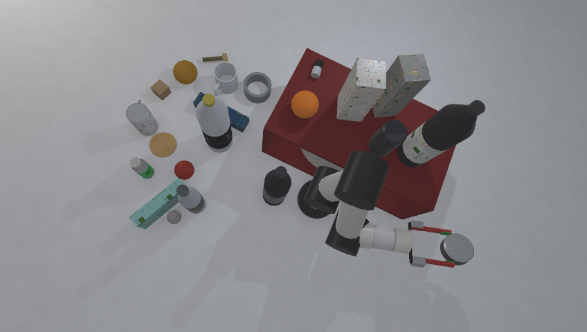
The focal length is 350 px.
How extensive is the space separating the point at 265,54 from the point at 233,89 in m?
0.194

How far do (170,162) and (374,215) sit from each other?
699 mm

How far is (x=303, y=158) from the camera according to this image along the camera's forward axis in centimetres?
117.7

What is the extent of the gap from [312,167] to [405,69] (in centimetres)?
46.6

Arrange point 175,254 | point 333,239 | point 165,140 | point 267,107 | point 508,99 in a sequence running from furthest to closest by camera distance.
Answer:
point 508,99
point 267,107
point 165,140
point 175,254
point 333,239

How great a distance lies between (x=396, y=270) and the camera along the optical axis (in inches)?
44.22

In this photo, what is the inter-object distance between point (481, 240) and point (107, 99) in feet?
4.447

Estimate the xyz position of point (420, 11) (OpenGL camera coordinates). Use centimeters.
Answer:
(51.8, 63.1, -141.2)

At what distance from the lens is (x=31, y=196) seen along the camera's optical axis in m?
1.059

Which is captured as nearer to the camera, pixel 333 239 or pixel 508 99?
pixel 333 239

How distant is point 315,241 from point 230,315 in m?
0.340

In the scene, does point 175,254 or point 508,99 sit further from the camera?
point 508,99

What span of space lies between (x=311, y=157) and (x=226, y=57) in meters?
0.467

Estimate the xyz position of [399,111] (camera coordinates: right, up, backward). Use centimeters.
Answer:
(30.5, 15.7, -100.0)

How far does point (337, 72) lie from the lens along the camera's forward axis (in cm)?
104.7

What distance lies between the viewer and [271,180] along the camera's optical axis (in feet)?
3.039

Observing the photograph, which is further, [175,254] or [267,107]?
[267,107]

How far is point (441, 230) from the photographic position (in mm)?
1013

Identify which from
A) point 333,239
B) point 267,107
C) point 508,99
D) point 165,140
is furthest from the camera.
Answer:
point 508,99

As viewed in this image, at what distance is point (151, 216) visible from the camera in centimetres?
101.5

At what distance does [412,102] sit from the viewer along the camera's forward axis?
1049 mm

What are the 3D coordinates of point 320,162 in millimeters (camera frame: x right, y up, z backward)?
(90, 10, -1167)

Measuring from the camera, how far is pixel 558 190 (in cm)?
126.6
